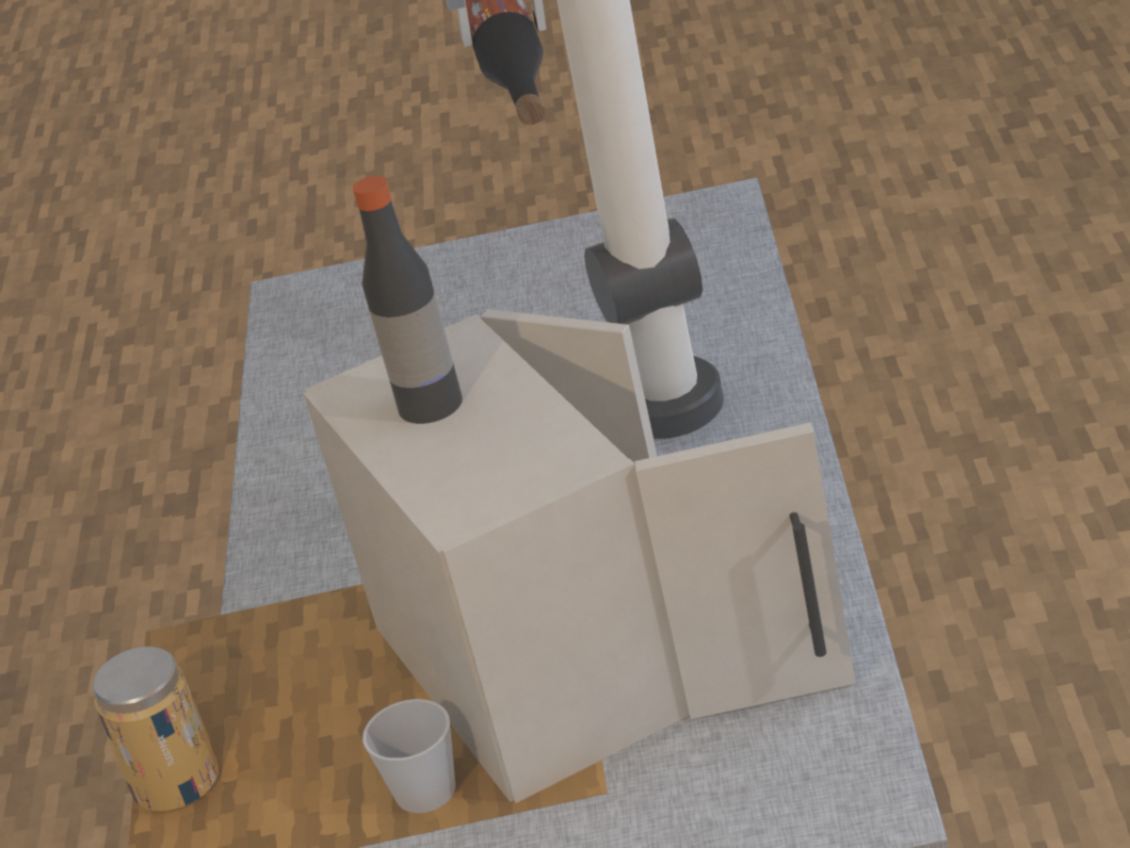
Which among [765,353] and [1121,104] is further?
[1121,104]

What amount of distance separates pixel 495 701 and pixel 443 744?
7.7cm

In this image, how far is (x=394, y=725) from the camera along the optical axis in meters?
2.126

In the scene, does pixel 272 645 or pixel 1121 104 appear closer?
pixel 272 645

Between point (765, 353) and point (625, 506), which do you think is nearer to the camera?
point (625, 506)

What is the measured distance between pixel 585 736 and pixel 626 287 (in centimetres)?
52.8

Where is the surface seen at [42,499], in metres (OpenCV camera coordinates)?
(-0.954, 0.138, 4.269)

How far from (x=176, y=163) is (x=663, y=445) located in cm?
302.9

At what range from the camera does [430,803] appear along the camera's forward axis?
2.103 m

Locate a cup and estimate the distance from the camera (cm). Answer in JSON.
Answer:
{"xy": [413, 753], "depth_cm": 214.3}

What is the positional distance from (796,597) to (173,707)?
0.572 meters

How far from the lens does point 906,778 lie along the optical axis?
2.027 meters

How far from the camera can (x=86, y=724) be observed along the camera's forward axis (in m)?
3.710

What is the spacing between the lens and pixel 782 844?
1.992m

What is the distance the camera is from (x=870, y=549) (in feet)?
12.082

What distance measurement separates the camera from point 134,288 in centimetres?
485.9

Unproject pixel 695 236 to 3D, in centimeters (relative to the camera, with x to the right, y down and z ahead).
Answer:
(15.9, -23.0, 285.6)

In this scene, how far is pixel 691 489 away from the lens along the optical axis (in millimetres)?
1996
